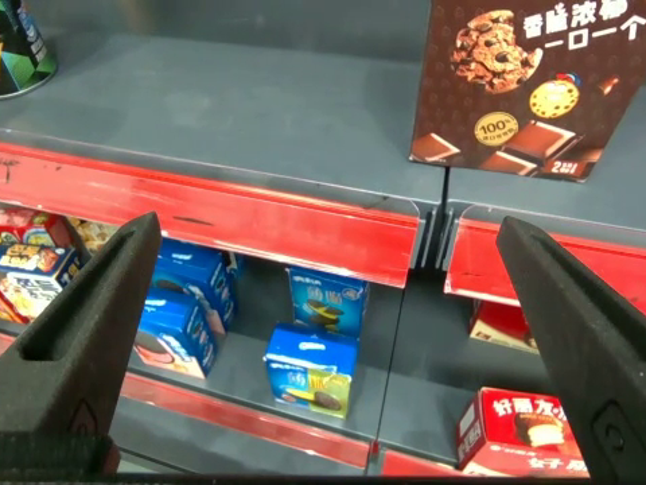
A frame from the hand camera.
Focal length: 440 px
Is the surface at x=30, y=49 more distant from the camera than 49 centimeters?
Nope
The surface at x=397, y=309 and the surface at x=403, y=257: which is further from the camera?
The surface at x=397, y=309
Is the separation between the surface at x=11, y=458 and the camera under 4 centimeters?
Nope
is the camera less than 60 centimeters away from the surface at x=354, y=53
Yep
What's the camera depth reading for the surface at x=292, y=101? (in cm) A rough figure will do.
29 centimeters
What is the depth value of the surface at x=241, y=131? (in cm) A rough figure will do.
27 centimeters
